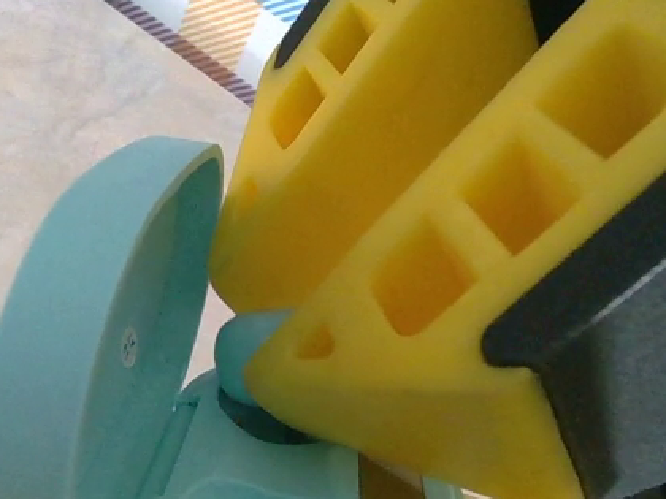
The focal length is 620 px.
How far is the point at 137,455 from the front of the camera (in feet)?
0.23

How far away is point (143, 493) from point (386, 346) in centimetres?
3.3

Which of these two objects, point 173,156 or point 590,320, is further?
point 173,156

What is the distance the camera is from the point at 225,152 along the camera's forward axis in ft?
2.04

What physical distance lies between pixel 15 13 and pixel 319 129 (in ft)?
2.17

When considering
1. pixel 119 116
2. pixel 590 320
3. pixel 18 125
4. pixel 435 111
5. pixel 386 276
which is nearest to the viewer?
pixel 590 320

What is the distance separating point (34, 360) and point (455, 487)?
0.06 metres

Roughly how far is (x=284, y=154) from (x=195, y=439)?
3.9 cm

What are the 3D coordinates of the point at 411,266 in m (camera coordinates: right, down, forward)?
(0.008, 0.002, 0.065)

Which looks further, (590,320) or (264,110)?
(264,110)

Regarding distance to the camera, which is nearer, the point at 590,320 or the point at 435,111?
the point at 590,320

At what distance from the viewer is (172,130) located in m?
0.60

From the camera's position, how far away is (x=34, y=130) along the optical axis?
19.87 inches

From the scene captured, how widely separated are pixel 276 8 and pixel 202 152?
2.377 feet

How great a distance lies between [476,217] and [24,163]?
48.6 cm

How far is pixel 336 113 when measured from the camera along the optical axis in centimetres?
8.1

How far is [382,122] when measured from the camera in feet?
0.28

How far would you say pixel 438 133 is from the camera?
0.288ft

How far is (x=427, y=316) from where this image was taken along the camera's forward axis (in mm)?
65

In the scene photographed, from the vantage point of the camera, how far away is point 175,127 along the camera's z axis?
2.004 feet

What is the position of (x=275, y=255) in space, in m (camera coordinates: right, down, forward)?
(-0.008, 0.001, 0.087)

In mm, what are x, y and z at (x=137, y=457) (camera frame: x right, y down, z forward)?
(-23, 25, 71)

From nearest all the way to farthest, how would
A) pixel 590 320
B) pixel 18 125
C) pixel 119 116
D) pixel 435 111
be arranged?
pixel 590 320 → pixel 435 111 → pixel 18 125 → pixel 119 116
